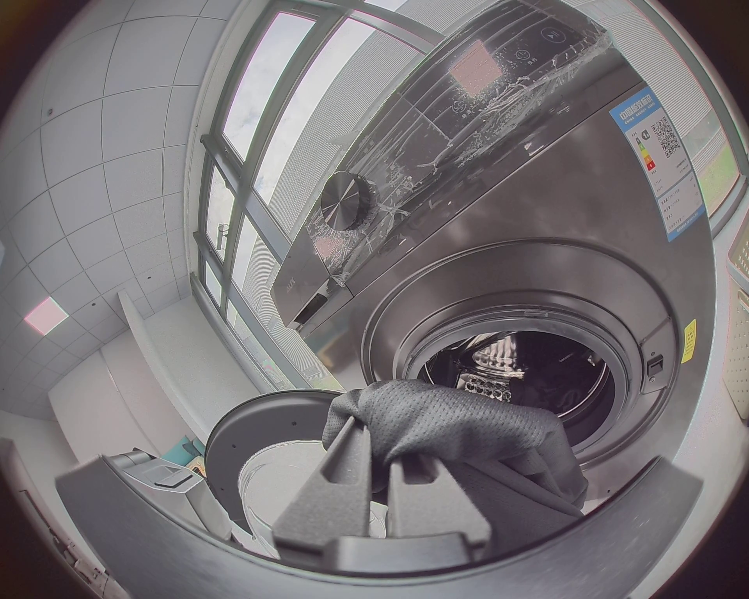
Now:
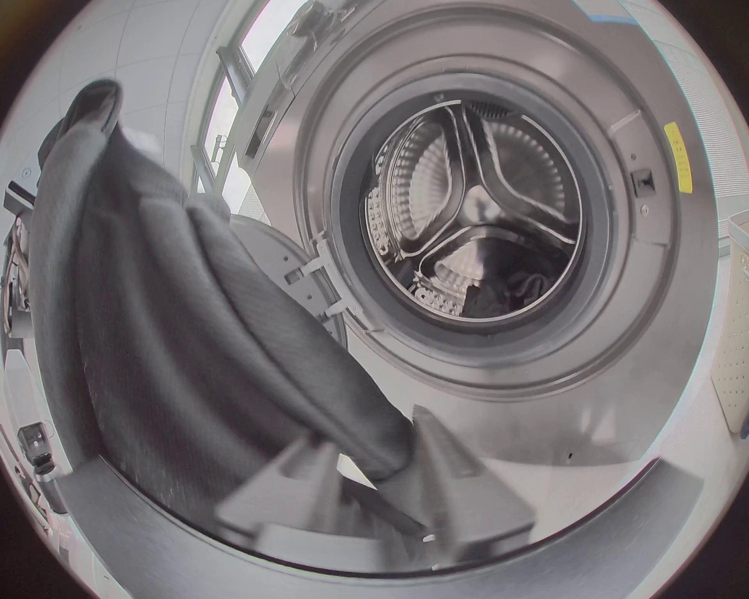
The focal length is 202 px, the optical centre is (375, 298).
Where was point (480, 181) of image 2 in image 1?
hidden
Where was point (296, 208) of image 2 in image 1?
[365, 375]
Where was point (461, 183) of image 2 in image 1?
hidden
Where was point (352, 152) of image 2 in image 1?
[429, 358]
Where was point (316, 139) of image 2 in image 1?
[385, 335]
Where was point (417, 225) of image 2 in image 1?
hidden
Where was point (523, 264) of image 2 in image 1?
[553, 349]
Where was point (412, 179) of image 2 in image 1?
hidden
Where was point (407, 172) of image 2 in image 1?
hidden
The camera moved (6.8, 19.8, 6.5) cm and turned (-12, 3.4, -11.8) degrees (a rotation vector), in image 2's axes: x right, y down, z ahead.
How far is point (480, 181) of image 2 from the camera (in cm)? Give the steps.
Same point in image 1: hidden, so can't triangulate
Depth: about 35.5 cm
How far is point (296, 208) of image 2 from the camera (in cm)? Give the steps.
Same point in image 1: (365, 375)
Lens distortion: too large to triangulate
Depth: about 29.6 cm
